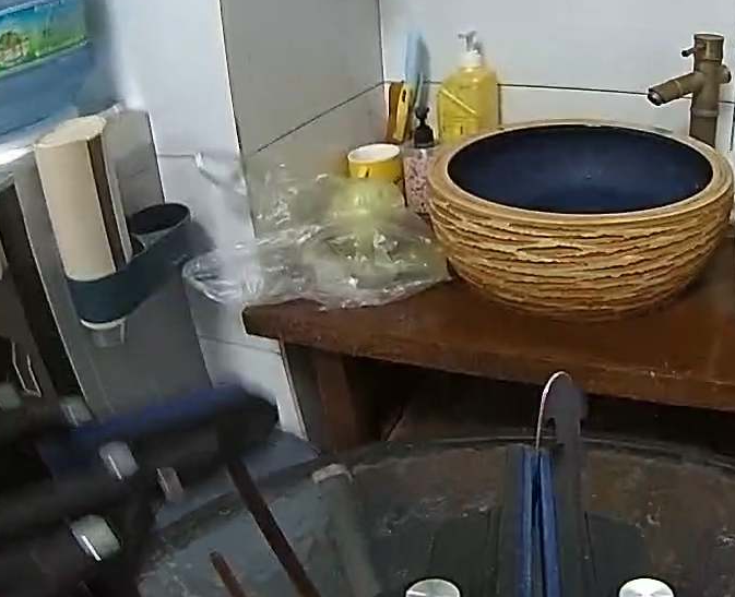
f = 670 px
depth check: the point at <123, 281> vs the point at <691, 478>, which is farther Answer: The point at <123, 281>
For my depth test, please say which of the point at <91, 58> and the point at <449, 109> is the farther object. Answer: The point at <449, 109>
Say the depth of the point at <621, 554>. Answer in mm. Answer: Roughly 87 millimetres
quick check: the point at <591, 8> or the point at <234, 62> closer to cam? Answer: The point at <234, 62>
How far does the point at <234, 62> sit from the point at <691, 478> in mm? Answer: Roughly 701 millimetres
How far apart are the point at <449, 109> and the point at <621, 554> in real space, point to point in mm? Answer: Roughly 1010 millimetres
